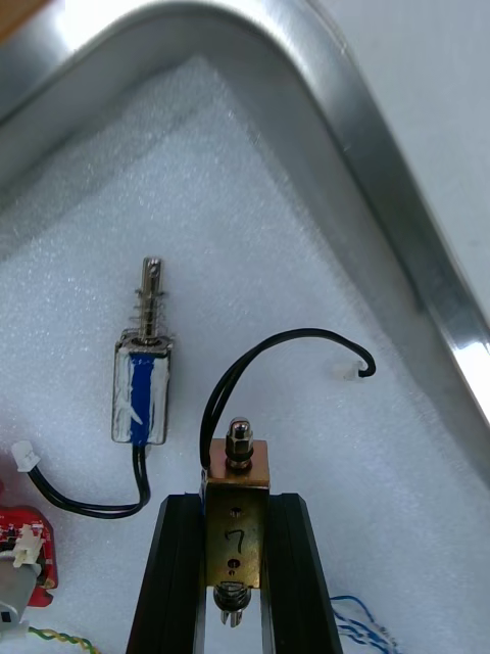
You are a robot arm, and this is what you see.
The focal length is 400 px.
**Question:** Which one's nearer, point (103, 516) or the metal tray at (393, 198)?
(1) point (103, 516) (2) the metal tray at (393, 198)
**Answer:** 2

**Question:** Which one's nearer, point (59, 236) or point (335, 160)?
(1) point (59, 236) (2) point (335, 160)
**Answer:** 2

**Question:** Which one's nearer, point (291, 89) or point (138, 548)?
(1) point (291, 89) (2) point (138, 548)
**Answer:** 1

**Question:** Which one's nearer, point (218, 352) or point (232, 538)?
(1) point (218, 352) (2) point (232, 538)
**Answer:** 2

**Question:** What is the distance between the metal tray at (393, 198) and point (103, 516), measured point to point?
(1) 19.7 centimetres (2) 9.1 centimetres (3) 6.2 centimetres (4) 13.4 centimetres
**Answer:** 4

